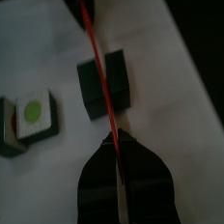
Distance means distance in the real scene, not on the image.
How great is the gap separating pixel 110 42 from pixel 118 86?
8.4 cm

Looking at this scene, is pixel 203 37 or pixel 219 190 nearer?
pixel 219 190

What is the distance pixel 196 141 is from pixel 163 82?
0.206ft

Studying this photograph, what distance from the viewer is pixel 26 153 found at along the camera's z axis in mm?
169

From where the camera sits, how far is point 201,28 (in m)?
0.204

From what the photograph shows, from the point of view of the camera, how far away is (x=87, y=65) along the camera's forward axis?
15.0cm

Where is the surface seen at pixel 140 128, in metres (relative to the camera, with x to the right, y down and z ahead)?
(0.032, 0.014, 0.167)

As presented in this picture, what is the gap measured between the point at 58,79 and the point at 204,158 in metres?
0.184

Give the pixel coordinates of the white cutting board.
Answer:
(48, 49)

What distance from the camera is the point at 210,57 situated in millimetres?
188

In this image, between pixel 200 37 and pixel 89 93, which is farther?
pixel 200 37

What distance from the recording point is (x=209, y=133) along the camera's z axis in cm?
15.9

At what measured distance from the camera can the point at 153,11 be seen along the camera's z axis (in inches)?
8.61

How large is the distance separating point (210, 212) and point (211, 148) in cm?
4.8

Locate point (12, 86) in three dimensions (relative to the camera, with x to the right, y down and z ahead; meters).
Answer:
(-0.132, -0.025, 0.198)

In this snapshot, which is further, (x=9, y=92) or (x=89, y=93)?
(x=9, y=92)

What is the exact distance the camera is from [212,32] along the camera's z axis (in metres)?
0.200

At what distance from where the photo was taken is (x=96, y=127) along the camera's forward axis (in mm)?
171
